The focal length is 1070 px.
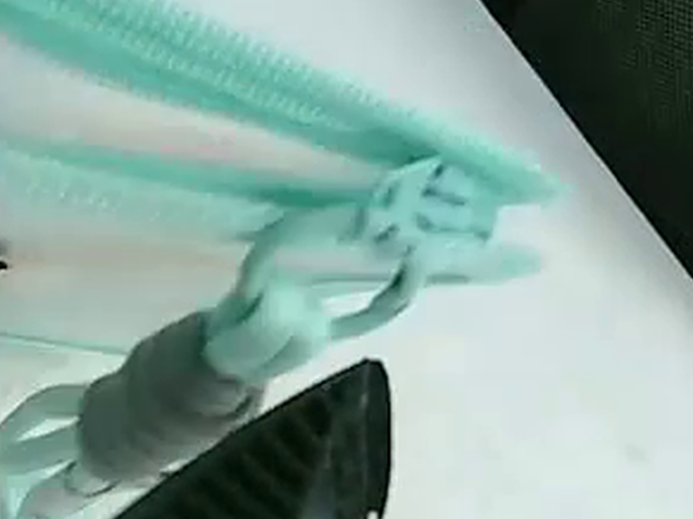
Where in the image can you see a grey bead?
(167, 391)

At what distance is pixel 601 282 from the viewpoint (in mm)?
498

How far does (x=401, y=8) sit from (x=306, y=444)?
41.7 centimetres

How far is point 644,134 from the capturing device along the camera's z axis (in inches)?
27.82

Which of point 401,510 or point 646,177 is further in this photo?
point 646,177

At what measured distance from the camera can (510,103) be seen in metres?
0.524

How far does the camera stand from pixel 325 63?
1.506 feet

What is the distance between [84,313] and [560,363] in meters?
0.208

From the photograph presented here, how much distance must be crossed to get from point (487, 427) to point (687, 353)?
0.480 ft

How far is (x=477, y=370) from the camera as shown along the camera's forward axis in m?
0.428

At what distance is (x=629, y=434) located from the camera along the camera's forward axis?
461mm

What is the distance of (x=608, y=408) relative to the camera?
1.509ft

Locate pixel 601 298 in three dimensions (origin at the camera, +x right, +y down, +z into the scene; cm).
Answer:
(11.9, 1.9, 49.3)

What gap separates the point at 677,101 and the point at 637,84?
0.032 metres

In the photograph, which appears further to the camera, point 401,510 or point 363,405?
point 401,510

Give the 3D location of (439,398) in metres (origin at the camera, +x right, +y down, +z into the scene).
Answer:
(0.035, 0.053, 0.409)

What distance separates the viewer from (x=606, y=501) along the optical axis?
43.3 centimetres
